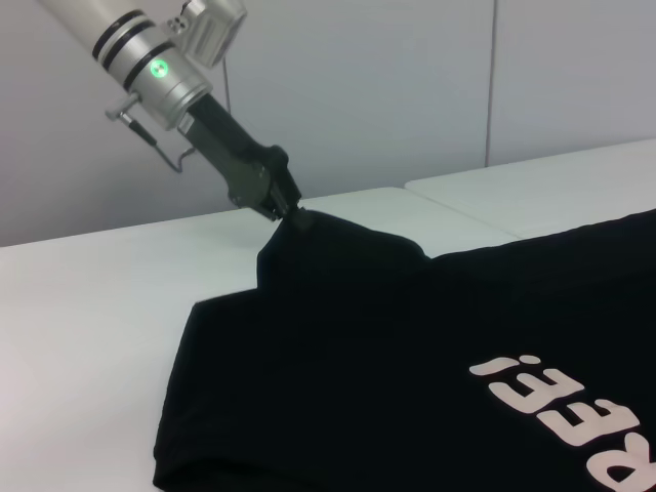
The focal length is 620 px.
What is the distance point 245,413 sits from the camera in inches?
14.97

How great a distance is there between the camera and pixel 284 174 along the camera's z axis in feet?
1.89

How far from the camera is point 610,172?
896 millimetres

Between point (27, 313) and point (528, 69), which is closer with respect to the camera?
point (27, 313)

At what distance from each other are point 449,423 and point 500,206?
17.91 inches

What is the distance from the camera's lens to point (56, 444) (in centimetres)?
37.3

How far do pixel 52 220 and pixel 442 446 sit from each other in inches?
26.37

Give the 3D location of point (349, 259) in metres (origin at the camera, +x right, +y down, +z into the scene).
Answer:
(0.014, 0.011, 0.568)

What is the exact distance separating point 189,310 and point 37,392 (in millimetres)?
140

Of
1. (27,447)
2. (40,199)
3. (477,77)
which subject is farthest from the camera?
(477,77)

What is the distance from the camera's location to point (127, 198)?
85.5 cm

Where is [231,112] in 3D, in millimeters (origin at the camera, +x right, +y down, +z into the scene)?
(-143, -189, 863)

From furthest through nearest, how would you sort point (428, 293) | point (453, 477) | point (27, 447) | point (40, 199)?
point (40, 199) → point (428, 293) → point (27, 447) → point (453, 477)

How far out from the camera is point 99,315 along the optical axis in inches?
20.96

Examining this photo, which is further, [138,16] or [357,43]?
[357,43]

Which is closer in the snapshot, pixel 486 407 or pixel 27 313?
pixel 486 407

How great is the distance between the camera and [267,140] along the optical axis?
0.89m

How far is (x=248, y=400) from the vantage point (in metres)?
0.39

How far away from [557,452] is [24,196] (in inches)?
28.70

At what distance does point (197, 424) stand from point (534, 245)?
15.32 inches

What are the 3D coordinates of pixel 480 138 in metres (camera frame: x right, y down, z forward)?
(0.229, -0.172, 0.979)

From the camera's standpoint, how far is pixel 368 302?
51.4 cm

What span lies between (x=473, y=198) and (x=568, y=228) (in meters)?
0.15
